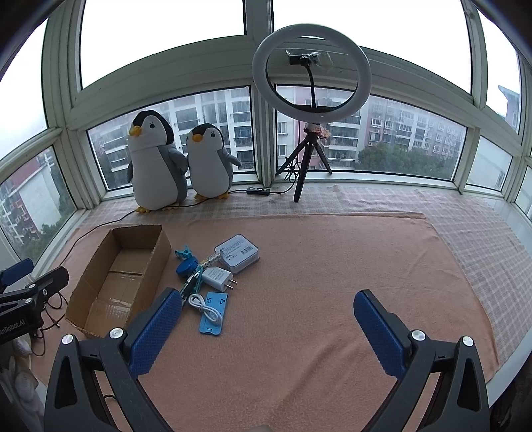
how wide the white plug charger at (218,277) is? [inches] 1.5 in.
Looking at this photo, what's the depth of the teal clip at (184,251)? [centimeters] 39.8 cm.
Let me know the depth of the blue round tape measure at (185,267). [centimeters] 36.1 cm.
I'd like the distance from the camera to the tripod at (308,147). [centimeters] 50.7 cm.
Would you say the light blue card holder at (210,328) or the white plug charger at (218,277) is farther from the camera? The white plug charger.
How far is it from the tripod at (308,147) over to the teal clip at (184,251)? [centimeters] 40.0 cm.
